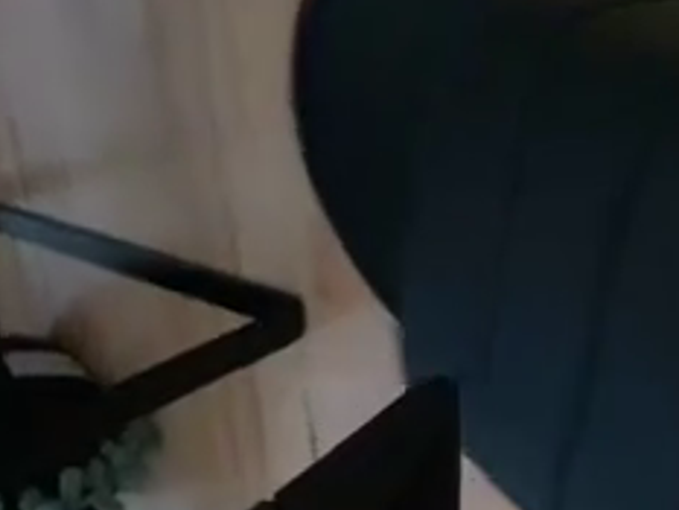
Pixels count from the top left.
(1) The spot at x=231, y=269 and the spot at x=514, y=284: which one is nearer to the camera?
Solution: The spot at x=514, y=284.
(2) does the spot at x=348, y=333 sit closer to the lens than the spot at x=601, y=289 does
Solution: no
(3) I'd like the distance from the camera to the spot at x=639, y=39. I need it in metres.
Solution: 0.131 m or so.
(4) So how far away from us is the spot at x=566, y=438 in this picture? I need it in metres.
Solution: It's roughly 0.137 m from the lens.
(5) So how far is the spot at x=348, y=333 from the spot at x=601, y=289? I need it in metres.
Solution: Approximately 0.142 m.
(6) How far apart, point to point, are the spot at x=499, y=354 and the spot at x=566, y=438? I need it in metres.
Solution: The distance is about 0.017 m.
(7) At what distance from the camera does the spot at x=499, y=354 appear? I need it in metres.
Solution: Maybe 0.146 m.
